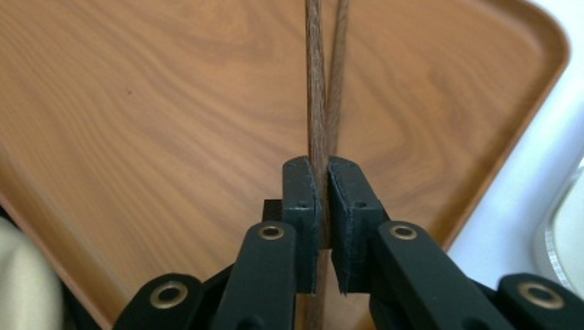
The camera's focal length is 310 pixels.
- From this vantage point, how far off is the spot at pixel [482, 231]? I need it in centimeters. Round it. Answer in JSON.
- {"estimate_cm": 14}
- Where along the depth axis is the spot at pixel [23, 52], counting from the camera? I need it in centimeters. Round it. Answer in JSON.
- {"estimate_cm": 17}
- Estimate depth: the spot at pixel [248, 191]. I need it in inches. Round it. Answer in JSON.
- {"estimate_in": 6}
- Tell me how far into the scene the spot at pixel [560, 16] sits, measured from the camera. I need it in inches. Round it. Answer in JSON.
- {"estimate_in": 8}
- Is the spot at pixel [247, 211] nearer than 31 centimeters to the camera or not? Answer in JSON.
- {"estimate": true}
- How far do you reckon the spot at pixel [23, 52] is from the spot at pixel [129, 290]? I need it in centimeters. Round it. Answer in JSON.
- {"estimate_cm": 15}
